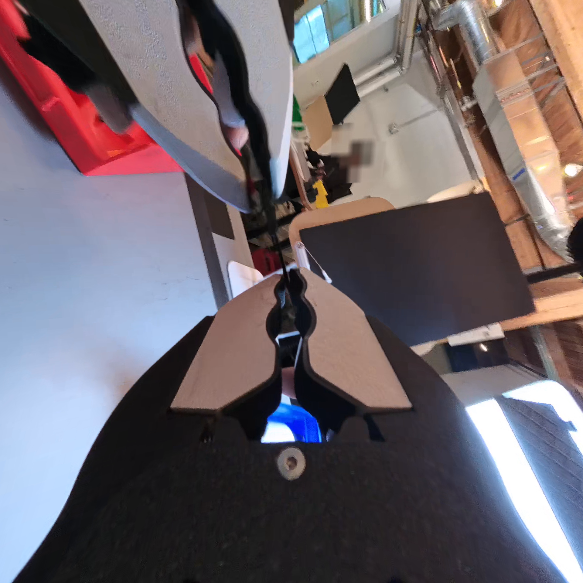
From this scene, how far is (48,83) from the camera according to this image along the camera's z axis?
23.1 cm

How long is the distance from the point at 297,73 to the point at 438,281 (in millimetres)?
5407

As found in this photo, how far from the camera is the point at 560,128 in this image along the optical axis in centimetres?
286.1

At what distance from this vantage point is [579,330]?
11.249ft

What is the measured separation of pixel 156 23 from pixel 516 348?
6.392 m

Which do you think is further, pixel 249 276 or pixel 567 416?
pixel 249 276

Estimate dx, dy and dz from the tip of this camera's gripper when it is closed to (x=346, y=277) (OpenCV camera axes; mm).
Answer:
(113, -19, 351)

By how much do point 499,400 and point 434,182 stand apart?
15.850 feet

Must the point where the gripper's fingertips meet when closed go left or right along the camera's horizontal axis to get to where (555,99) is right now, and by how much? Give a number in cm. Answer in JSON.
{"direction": "right", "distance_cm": 302.0}

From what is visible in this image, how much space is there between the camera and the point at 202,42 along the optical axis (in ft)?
0.327

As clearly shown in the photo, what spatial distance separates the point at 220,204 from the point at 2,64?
357 millimetres

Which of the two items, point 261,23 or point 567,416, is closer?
point 261,23

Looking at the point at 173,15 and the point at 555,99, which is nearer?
the point at 173,15

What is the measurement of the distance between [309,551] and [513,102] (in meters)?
3.753

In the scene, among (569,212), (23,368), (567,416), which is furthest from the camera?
(569,212)

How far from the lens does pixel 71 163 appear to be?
0.279 meters

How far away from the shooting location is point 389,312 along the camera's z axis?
487 millimetres

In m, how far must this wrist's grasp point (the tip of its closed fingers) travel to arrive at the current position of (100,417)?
0.242

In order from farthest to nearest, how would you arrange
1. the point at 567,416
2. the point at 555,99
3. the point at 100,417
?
1. the point at 555,99
2. the point at 567,416
3. the point at 100,417

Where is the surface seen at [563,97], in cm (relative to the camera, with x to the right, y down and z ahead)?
(300.4, -214.1, 270.5)

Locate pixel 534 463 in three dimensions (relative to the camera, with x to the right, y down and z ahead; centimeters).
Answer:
(26.9, 19.1, 27.1)

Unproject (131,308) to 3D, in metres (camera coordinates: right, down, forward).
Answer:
(-0.194, 0.020, 0.296)

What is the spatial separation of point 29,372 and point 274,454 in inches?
10.19

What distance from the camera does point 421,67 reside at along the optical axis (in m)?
4.215

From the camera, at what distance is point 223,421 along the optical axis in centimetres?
6.0

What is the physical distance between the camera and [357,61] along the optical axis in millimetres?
4323

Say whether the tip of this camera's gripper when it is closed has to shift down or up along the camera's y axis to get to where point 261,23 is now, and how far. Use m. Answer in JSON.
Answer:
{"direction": "up", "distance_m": 0.089}
